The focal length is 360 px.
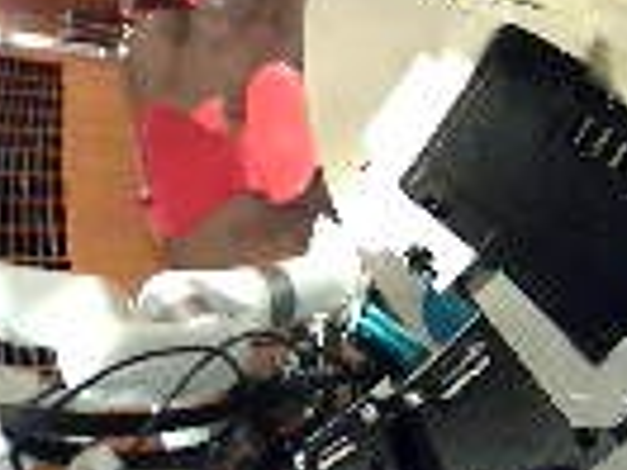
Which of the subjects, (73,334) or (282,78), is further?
(282,78)

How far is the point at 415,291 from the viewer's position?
44.8 centimetres

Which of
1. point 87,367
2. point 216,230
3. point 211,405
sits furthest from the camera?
point 216,230

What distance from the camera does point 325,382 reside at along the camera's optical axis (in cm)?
49.6

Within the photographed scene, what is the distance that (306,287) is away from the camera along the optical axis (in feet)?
1.826

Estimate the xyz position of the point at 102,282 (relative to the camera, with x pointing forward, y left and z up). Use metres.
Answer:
(0.378, 0.229, -0.064)

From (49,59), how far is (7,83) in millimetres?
627

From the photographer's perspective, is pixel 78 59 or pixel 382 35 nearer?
pixel 382 35

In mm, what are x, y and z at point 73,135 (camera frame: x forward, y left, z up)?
(3160, 2435, 862)

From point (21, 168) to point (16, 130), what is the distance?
17.86 inches

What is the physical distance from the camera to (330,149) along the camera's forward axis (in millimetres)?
525

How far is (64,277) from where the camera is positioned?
0.355 metres

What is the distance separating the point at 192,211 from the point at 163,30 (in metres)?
2.901

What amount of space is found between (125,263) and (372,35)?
3204 mm

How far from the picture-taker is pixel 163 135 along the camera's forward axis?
46.16 inches

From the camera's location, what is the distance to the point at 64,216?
2.860 m

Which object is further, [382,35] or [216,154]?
[216,154]

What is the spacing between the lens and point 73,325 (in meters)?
0.322

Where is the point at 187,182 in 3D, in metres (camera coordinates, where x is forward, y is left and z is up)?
(1.170, 0.418, 0.159)

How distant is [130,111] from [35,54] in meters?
1.380

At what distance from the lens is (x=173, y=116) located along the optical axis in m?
1.222

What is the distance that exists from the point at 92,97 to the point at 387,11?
414.8 centimetres

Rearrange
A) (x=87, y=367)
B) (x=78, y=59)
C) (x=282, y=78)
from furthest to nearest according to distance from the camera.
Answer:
1. (x=78, y=59)
2. (x=282, y=78)
3. (x=87, y=367)
